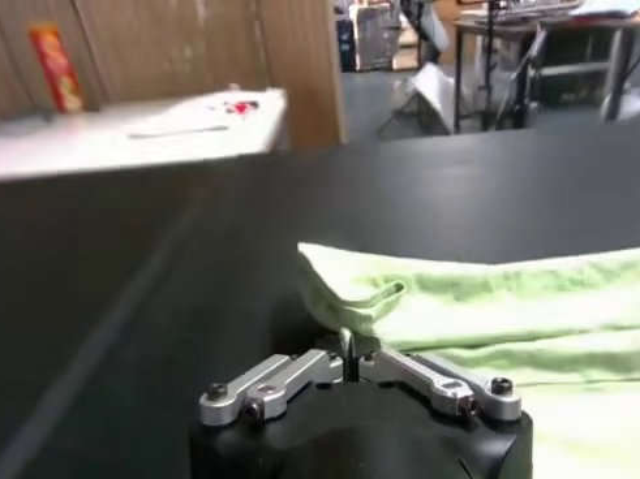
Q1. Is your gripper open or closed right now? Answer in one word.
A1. Closed

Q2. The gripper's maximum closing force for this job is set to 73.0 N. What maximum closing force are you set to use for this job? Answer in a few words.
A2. 73.0 N

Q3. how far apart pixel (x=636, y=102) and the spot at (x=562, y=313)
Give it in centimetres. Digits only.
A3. 285.9

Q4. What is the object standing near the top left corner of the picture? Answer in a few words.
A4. A red and yellow canister

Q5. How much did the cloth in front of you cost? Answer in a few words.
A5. Can't tell from the photo

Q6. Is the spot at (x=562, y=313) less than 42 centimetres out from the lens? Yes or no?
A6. Yes

